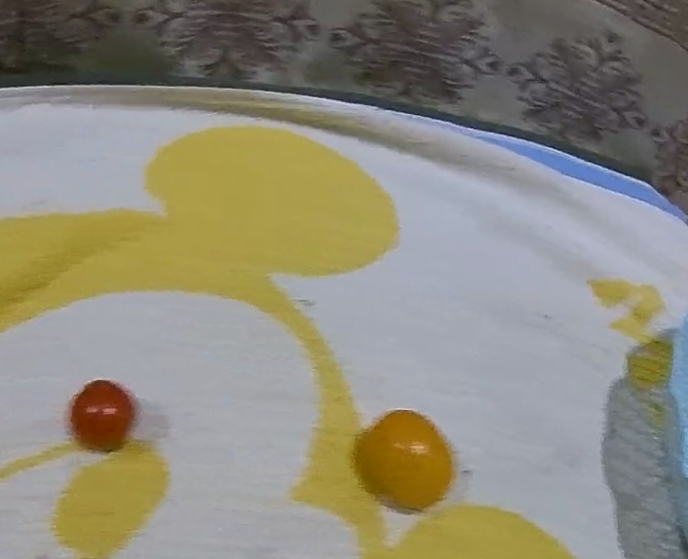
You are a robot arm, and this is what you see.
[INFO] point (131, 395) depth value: 9.2 in
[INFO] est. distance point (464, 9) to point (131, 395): 15.1 in
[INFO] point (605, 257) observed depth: 15.4 in
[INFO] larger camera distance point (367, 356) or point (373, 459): point (367, 356)
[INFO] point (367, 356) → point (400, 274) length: 2.5 in
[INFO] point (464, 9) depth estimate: 17.2 in
